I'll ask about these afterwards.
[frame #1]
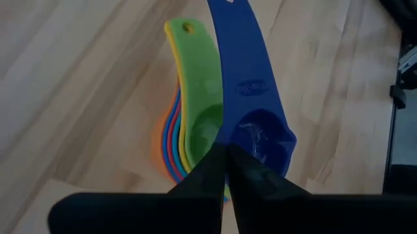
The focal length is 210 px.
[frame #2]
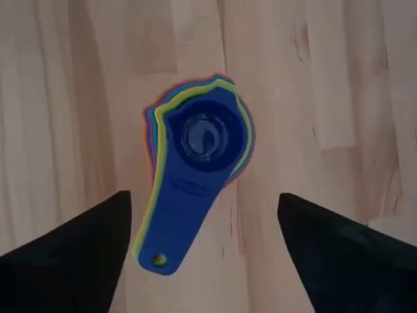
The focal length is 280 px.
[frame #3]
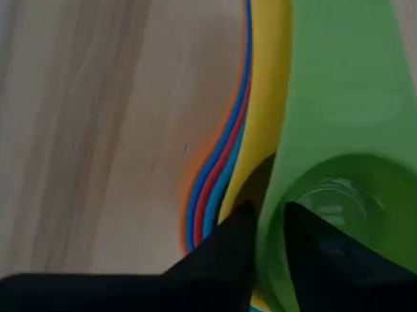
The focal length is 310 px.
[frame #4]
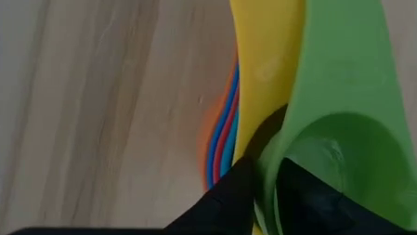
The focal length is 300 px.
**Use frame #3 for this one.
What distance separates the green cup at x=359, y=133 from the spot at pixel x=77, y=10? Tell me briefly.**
Somewhere around 12.7 cm.

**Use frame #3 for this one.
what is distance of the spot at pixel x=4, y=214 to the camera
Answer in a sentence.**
Its depth is about 14.5 cm.

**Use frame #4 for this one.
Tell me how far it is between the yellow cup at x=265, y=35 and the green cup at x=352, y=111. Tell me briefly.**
Roughly 3.8 cm in a straight line.

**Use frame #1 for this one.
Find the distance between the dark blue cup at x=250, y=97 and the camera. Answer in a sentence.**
The camera is 11.6 cm from the dark blue cup at x=250, y=97.

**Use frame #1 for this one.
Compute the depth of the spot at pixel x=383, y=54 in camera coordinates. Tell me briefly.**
Around 43.4 cm.

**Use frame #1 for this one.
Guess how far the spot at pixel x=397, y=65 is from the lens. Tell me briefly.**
Looks like 46.0 cm.

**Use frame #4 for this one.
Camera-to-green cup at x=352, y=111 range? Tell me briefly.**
About 9.4 cm.

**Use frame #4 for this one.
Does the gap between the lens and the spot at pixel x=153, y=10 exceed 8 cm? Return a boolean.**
True

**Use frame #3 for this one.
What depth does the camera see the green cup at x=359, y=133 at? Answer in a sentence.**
The green cup at x=359, y=133 sits about 9.5 cm away.

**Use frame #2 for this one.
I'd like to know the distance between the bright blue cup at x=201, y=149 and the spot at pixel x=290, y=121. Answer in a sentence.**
That's roughly 12.8 cm.

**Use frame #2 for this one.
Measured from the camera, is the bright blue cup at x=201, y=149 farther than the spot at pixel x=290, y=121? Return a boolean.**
False

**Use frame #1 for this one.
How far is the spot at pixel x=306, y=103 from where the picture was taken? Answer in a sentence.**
It's 30.2 cm away.

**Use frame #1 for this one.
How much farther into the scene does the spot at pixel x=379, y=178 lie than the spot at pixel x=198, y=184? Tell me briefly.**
31.1 cm more distance.

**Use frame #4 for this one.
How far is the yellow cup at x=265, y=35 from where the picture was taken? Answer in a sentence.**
The camera is 9.4 cm from the yellow cup at x=265, y=35.

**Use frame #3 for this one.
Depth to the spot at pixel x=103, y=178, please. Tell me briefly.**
Approximately 15.2 cm.

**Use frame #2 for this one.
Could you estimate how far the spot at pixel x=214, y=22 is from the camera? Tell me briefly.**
Roughly 27.1 cm.

